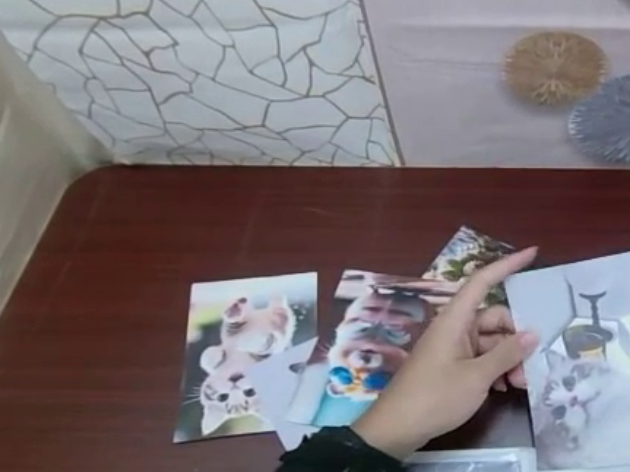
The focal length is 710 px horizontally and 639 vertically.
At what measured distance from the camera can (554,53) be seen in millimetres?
511

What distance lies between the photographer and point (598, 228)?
1.938 ft

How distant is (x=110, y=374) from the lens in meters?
0.603

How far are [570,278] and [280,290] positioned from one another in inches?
10.06

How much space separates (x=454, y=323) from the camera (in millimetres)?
443

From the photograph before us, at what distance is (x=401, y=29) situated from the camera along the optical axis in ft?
1.764

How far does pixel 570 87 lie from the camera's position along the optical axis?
1.763 ft

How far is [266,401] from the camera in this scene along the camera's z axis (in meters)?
0.550

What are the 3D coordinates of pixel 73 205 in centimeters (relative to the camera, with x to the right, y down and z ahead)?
(-21.6, -2.8, 75.1)

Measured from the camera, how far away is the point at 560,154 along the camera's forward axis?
611mm

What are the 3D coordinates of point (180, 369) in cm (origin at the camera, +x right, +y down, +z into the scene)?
(-10.1, 11.6, 59.0)

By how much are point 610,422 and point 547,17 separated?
0.312 m

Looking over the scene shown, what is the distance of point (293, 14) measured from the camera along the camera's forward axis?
54.0 cm

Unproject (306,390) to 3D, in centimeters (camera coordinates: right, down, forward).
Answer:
(-0.7, 12.9, 54.8)
